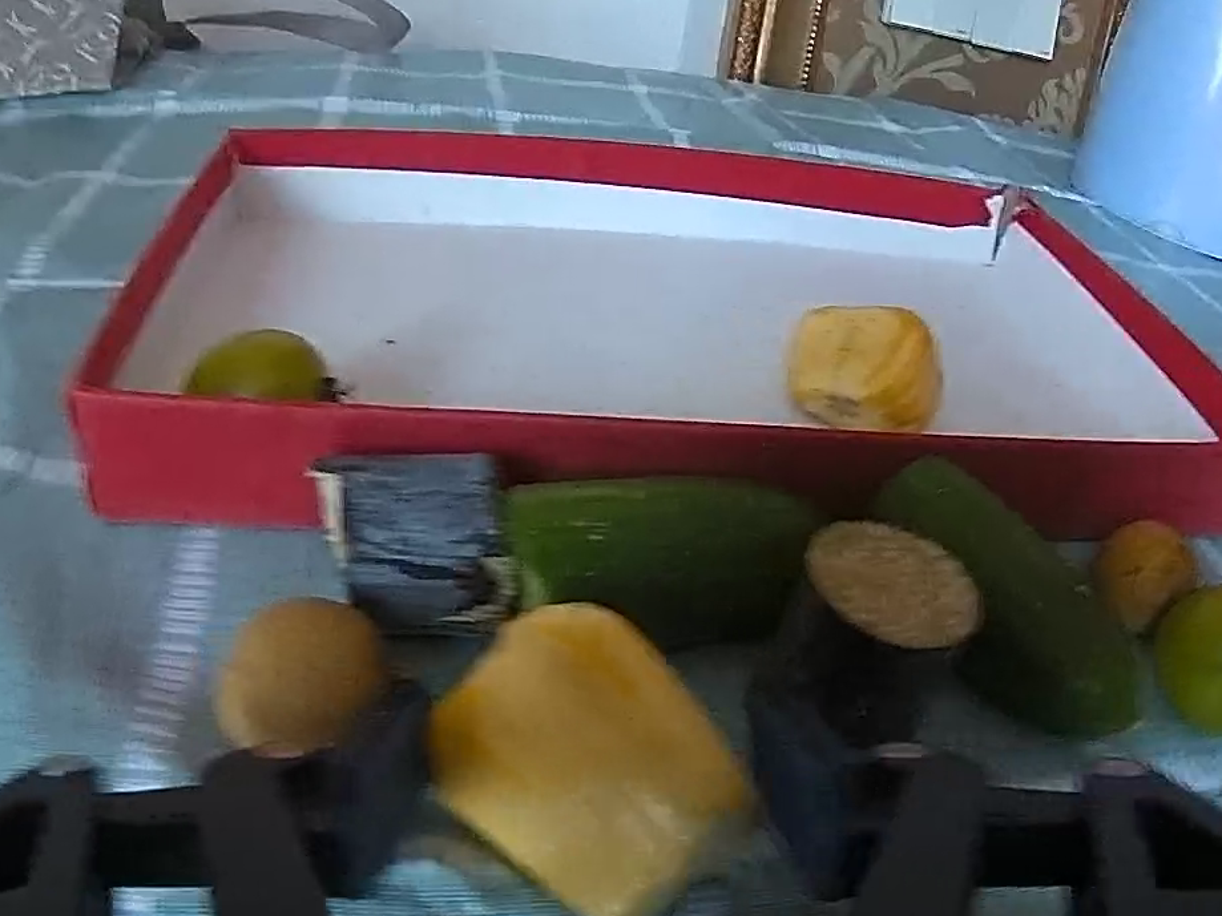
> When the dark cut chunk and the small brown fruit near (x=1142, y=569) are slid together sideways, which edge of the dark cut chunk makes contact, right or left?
Right
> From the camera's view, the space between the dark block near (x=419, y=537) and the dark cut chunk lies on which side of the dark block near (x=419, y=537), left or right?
Right
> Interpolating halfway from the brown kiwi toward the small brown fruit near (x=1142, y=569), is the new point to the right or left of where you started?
Right
